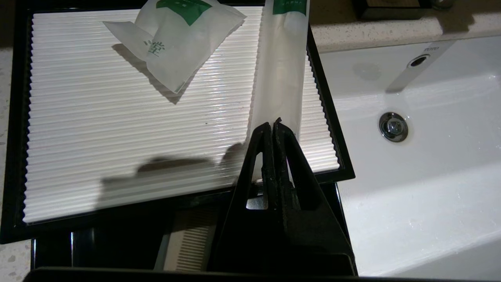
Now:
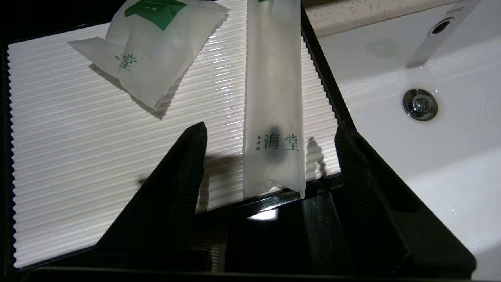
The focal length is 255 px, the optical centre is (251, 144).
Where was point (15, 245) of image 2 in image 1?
[24, 201]
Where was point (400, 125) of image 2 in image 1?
[374, 142]
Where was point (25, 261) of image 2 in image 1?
[32, 217]
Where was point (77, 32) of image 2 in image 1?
[103, 13]
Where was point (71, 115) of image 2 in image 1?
[90, 89]
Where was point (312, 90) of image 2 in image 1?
[309, 97]
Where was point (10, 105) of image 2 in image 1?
[31, 70]
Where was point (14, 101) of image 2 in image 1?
[34, 67]
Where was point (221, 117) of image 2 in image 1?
[229, 109]
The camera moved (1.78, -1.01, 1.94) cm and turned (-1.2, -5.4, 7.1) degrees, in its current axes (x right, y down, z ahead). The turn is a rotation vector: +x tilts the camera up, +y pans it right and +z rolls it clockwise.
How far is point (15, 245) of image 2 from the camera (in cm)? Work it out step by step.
In image 1: (24, 201)
Lens distortion: small
Without the rotation = (24, 201) rotated by (1.2, 5.4, -7.1) degrees = (72, 216)
Disparity in x = 72 − 15 = 57 px
Pixels from centre = 72 − 251 = -179 px
Depth = (focal length × move right − pixels from centre × move ahead) ÷ disparity = (255 × 1.78 − (-179) × 1.94) ÷ 57 = (453.9 − (-347.26)) ÷ 57 = 801.16 ÷ 57 = 14.1 cm
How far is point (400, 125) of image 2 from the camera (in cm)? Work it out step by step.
In image 1: (374, 142)
Lens distortion: small
Without the rotation = (374, 142) rotated by (1.2, 5.4, -7.1) degrees = (404, 119)
Disparity in y = 119 − 125 = -6 px, too small to triangulate
Depth by eye ≈ 38.8 cm
